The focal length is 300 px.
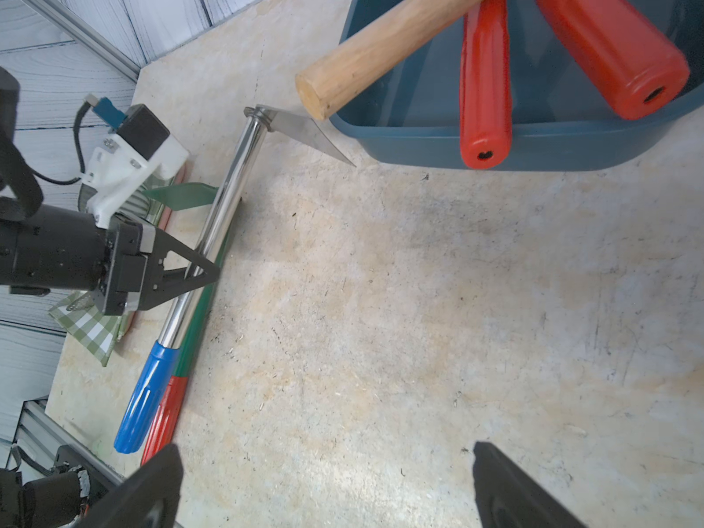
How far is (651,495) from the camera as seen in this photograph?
0.175 metres

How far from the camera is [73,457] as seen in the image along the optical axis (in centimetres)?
40.6

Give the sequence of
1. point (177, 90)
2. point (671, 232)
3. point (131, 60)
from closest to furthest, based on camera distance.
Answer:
point (671, 232) < point (177, 90) < point (131, 60)

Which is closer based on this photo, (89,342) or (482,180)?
(482,180)

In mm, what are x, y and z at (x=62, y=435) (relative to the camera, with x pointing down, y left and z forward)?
(270, 492, 451)

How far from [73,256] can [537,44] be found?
15.44 inches

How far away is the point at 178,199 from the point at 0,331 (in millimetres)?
499

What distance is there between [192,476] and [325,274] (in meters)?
0.271

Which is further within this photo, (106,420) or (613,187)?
(106,420)

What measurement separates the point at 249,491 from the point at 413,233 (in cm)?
28.9

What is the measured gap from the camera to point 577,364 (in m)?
0.204

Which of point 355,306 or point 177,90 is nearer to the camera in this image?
point 355,306

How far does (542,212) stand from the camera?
0.773 feet

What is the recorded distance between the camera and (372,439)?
0.246 metres

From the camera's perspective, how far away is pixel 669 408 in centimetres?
18.2

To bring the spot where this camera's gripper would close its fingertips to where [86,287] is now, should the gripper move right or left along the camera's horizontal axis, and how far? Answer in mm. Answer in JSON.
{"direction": "left", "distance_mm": 194}

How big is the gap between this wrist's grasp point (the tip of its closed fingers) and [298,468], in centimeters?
22.1

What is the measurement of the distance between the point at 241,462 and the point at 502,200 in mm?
342

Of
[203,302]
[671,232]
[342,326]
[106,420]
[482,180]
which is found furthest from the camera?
[106,420]

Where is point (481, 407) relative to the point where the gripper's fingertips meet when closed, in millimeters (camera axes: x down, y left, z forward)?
(43, -100, 128)

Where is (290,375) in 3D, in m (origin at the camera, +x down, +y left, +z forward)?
(0.108, 0.064, 0.296)

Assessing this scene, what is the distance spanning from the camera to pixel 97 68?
2.119 feet

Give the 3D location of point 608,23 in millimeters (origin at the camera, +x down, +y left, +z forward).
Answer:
(-109, -124, 161)

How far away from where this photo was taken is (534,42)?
269 mm

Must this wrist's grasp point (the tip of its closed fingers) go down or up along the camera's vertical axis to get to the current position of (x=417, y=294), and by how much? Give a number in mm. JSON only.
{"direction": "up", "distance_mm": 30}

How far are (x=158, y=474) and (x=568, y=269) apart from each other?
0.834ft

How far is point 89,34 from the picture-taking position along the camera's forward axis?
61.7 cm
